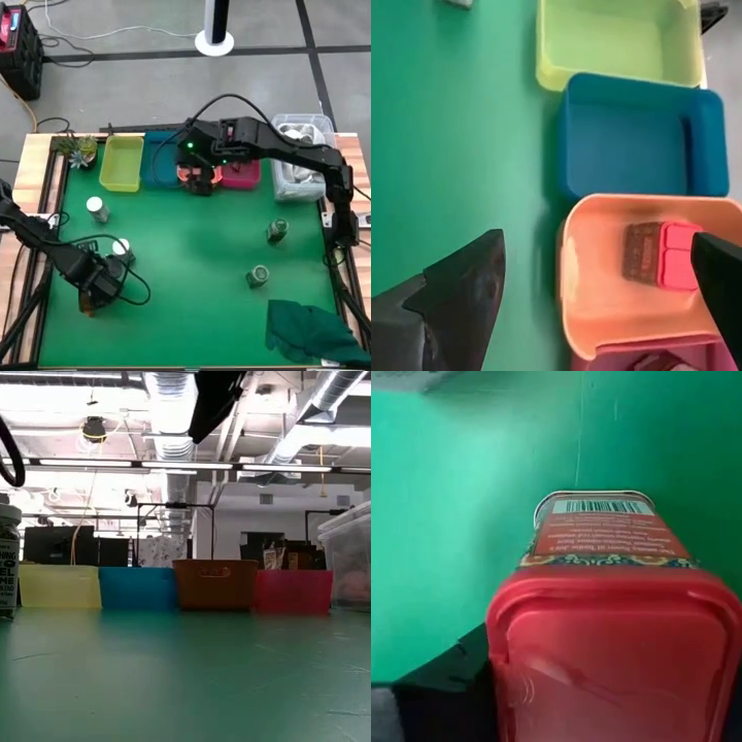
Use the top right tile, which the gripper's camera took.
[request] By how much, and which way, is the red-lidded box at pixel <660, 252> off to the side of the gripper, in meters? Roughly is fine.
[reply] Probably 0.07 meters right.
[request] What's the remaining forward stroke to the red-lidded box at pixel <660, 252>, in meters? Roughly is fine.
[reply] The red-lidded box at pixel <660, 252> is 0.17 meters ahead.
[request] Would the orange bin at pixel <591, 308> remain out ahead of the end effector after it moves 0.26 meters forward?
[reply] No.
